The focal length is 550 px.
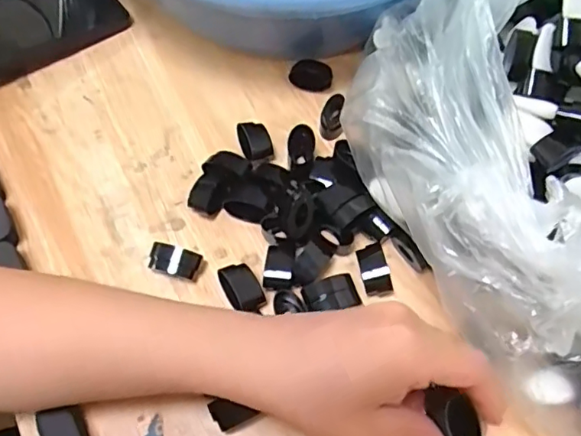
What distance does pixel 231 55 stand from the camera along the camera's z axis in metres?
0.470

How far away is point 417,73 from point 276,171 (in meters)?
0.135

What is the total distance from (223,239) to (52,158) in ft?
0.479

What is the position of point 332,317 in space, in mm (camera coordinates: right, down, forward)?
(20, 49, 266)

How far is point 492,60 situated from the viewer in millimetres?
277

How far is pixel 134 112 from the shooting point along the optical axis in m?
0.436

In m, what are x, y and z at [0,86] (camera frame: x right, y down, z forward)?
(-0.233, -0.105, 0.438)

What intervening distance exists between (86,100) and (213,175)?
0.447 ft

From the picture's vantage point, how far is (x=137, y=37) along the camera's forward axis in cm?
47.5

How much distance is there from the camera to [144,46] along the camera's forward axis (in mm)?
472

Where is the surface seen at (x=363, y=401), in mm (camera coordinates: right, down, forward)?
(33, 82, 244)

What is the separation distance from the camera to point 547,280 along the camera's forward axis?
0.748 feet

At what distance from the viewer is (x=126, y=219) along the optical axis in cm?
38.5

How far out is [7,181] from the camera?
0.398 m

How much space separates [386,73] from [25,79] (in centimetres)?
30.9

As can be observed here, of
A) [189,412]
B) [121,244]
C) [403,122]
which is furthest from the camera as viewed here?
[121,244]

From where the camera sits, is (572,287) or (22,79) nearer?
(572,287)

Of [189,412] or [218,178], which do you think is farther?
[218,178]

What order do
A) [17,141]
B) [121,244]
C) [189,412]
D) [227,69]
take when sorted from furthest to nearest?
[227,69], [17,141], [121,244], [189,412]

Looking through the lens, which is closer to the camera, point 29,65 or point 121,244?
point 121,244

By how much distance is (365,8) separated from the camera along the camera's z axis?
40.7cm

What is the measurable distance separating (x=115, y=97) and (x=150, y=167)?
3.17 inches

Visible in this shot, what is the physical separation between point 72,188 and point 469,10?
0.943 feet
